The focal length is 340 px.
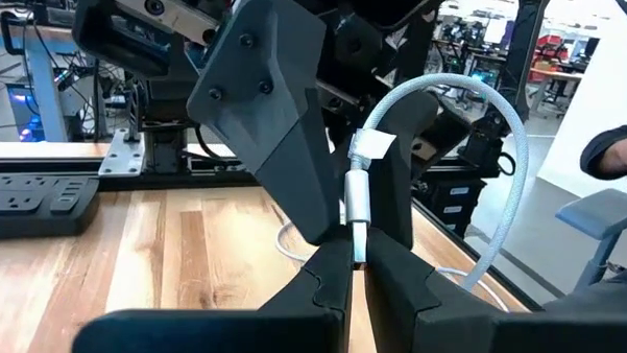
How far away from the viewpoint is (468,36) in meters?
3.91

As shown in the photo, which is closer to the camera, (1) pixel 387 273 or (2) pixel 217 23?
(1) pixel 387 273

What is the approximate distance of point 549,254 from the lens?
6.187ft

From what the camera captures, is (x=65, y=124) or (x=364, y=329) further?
(x=65, y=124)

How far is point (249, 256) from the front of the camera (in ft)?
1.23

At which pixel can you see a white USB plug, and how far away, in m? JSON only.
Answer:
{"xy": [357, 206], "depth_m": 0.103}

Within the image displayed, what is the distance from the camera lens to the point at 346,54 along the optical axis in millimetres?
152

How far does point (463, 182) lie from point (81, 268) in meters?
0.63

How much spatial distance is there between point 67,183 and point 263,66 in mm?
401

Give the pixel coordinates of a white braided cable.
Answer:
(498, 101)

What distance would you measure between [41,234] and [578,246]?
2529 millimetres

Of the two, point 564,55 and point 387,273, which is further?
point 564,55

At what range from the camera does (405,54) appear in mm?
520

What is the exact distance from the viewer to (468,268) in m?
0.40

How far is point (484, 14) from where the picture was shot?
3.87 m

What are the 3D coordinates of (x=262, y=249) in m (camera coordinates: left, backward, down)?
(0.058, -0.390, 0.084)

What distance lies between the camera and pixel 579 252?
75.69 inches

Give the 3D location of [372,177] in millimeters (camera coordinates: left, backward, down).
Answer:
(-23, -131, 0)

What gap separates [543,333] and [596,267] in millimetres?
1153
